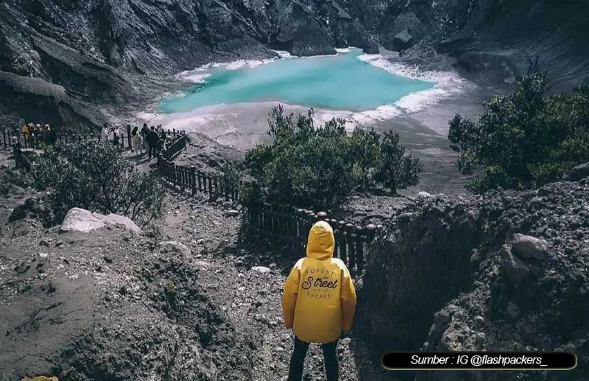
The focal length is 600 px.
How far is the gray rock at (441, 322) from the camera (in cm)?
705.9
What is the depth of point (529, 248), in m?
6.371
